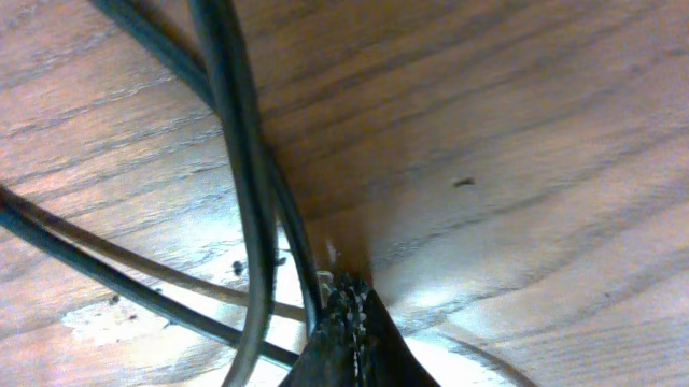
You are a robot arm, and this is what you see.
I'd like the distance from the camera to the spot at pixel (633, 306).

0.095 metres.

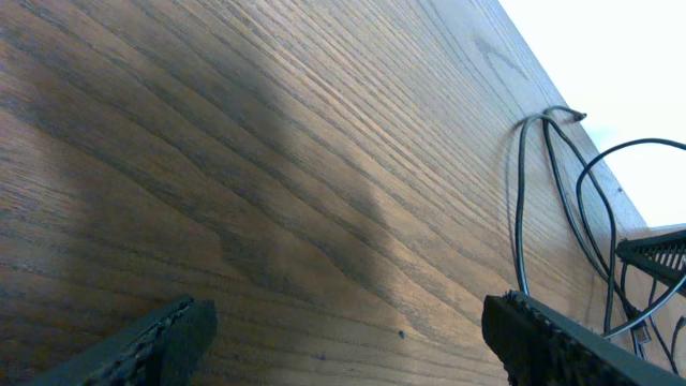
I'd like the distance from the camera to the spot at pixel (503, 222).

0.254 metres.

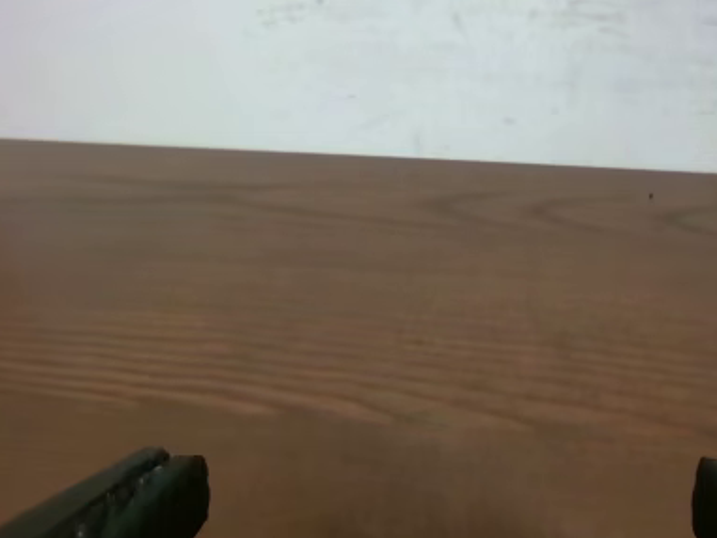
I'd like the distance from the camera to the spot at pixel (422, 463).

0.298 metres.

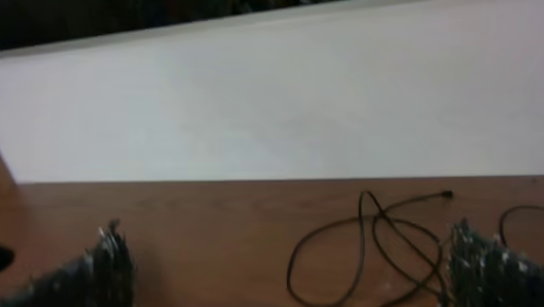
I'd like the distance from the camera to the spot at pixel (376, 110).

0.651 metres.

